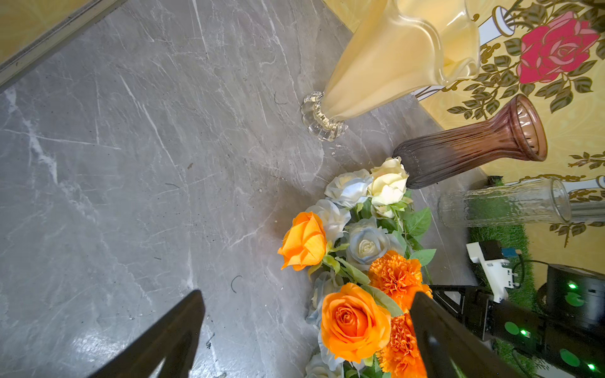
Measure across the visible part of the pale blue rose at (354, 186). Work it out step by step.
Actual span: about 7.4 cm
Edge pixels: (331, 198), (372, 178)
Span in pixels = sqrt((372 - 331)^2 + (198 - 178)^2) = 46 px
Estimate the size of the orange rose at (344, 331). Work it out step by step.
Actual span: about 6.5 cm
Edge pixels: (328, 348), (375, 301)
Span in pixels = sqrt((375 - 328)^2 + (348 - 301)^2) = 66 px
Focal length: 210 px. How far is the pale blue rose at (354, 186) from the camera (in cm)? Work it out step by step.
Distance from the camera = focal length * actual span / span in pixels = 210 * 7.4 / 46 = 33.8 cm
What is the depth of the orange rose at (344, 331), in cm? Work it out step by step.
Distance from the camera = focal length * actual span / span in pixels = 210 * 6.5 / 66 = 20.7 cm
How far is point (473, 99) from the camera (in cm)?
54.8
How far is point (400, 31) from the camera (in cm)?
19.0
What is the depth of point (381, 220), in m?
0.368
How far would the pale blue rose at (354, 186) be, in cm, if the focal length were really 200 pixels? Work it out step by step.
Distance from the camera = focal length * actual span / span in pixels = 200 * 7.4 / 46 = 32.2 cm
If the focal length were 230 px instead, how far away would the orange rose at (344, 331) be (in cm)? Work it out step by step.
Distance from the camera = focal length * actual span / span in pixels = 230 * 6.5 / 66 = 22.7 cm
